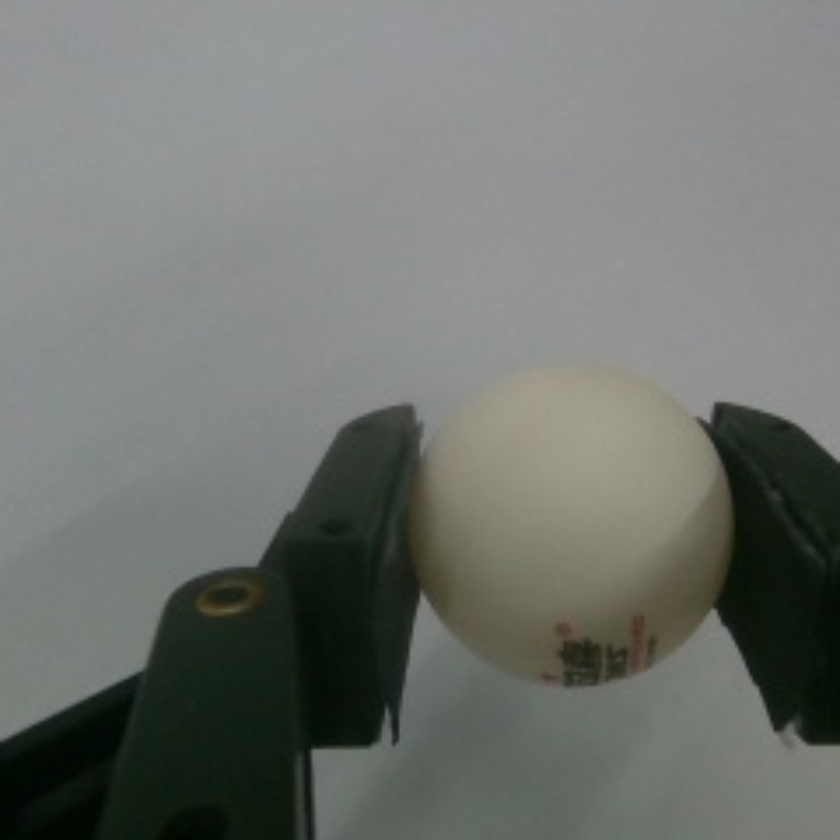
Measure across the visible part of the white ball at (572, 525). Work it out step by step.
True size ≈ 3.4 cm
Edge pixels: (411, 525), (729, 525)
Size in the image = 729 - 411 = 318 px
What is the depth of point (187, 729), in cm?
5.3
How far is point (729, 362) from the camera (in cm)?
20.6
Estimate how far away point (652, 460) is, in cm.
6.9
